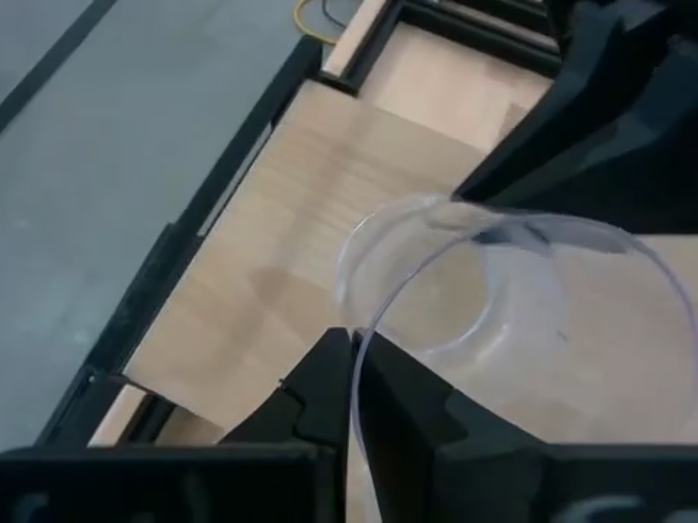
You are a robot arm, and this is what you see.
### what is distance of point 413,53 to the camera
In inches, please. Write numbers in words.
Nineteen inches.

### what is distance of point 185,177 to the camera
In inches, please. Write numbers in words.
Fifty-four inches.

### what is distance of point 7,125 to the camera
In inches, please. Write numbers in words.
Fifty-four inches.

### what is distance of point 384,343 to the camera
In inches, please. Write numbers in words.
Four inches.

